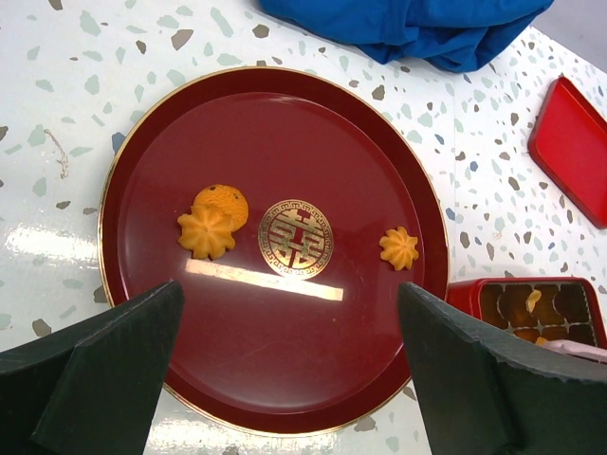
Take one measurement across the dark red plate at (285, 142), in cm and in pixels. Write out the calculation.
Physical span ~ 29.4 cm
Edge pixels: (172, 94), (381, 406)
Span in the image = sqrt((381 - 172)**2 + (406 - 94)**2) = 376 px
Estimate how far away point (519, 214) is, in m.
0.463
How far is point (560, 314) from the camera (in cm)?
38.8
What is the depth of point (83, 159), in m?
0.267
